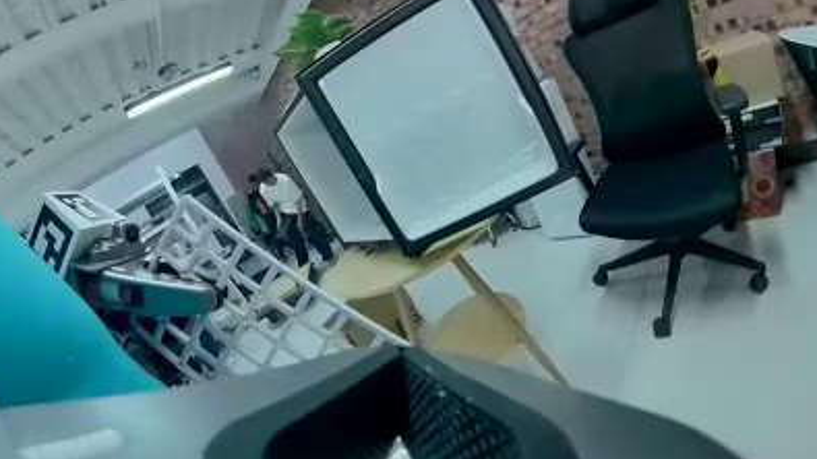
Quick check: width of the fridge door at pixel (443, 114)? Roughly 0.393 meters.
For this image, determine the depth of the fridge door at pixel (443, 114). Roughly 0.564 meters.
